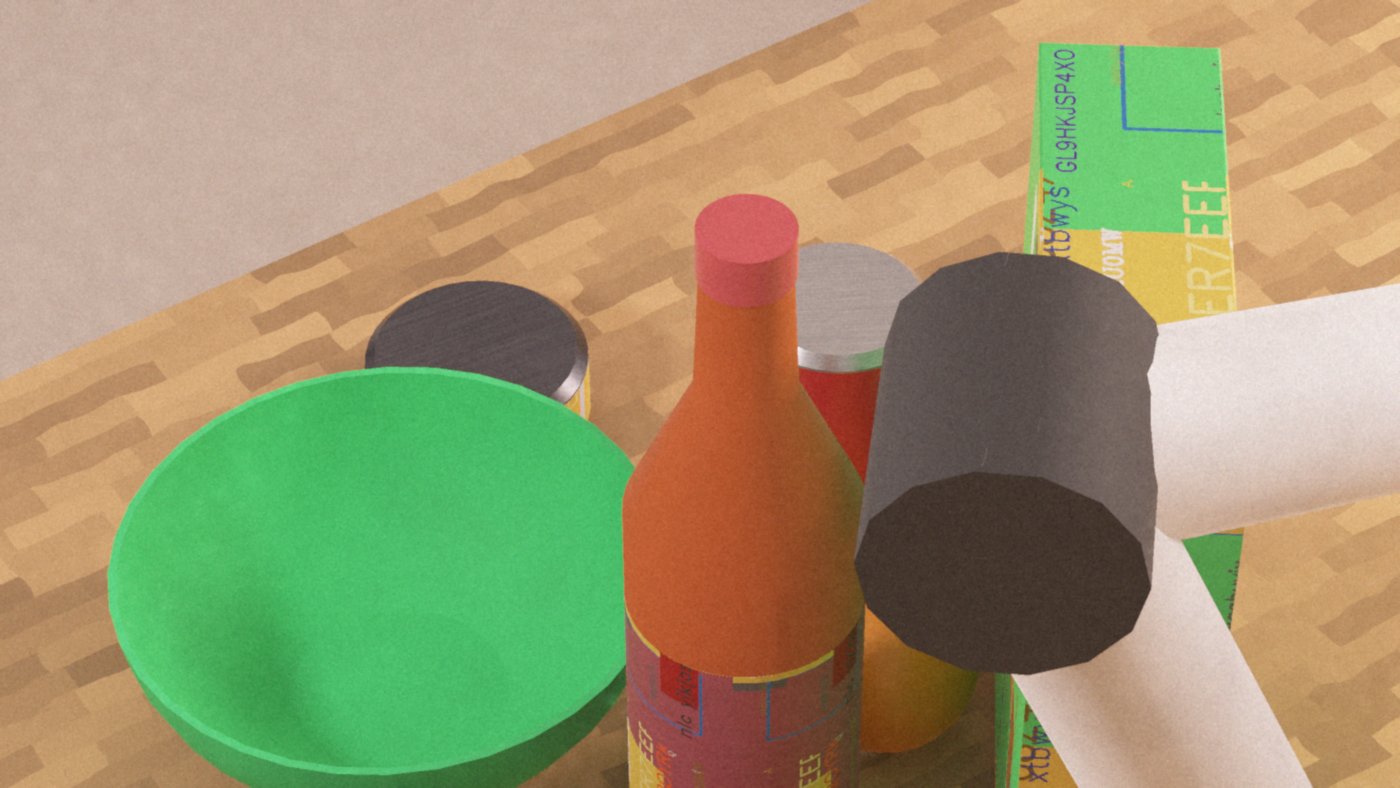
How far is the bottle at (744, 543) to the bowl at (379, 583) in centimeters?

29 centimeters

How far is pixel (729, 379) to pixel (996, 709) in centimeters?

27 centimeters

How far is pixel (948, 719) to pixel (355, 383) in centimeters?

25 centimeters

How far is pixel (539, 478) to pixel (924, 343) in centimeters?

59 centimeters

